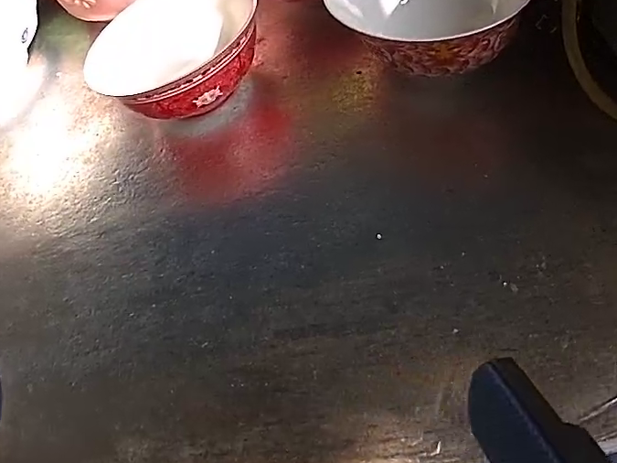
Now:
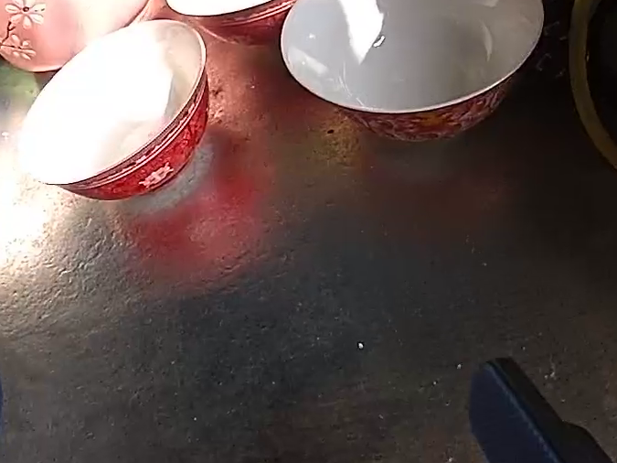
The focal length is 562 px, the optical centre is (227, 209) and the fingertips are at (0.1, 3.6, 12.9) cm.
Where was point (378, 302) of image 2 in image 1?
[396, 203]
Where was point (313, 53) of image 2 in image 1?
out of view
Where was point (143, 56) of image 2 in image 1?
[198, 2]
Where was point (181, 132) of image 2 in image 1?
[232, 59]
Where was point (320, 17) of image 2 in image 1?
out of view
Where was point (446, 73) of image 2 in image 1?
[459, 24]
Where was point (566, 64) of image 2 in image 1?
[559, 21]
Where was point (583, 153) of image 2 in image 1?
[574, 96]
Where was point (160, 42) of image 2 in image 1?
out of view
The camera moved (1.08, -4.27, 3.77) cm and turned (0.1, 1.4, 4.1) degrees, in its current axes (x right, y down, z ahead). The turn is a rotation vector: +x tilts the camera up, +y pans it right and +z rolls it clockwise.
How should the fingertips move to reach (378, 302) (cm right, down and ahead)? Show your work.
Match in image 1: (396, 203)
Lens distortion: small
Corrected for the turn = (396, 203) rotated by (-0.1, -1.4, -4.1) degrees = (380, 193)
Shift in y = 193 - 302 = -109 px
Pixels from centre = 193 - 209 = -16 px
Depth = (focal length × move down - pixels from centre × move ahead) / shift = (562 × (-4.27) - (-16) × 3.77) / (-109) = (-2399.74 - (-60.32)) / (-109) = -2339.42 / (-109) = 21.5 cm
Right of the camera ≈ 6.0 cm
Down from the camera ≈ 3.7 cm
Offset = (right, down, depth) - fingertips = (6.0, 3.7, 21.5) - (0.1, 3.6, 12.9) = (5.9, 0.1, 8.6) cm
Between the fingers? no
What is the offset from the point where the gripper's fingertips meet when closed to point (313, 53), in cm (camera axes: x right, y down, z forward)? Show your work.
Match in image 1: out of view, so can't triangulate
Estimated depth ≈ 23.8 cm
Right of the camera ≈ 3.8 cm
Down from the camera ≈ -6.8 cm
Offset = (right, down, depth) - fingertips = (3.8, -6.8, 23.8) - (0.1, 3.6, 12.9) = (3.7, -10.4, 10.9) cm
Between the fingers? no
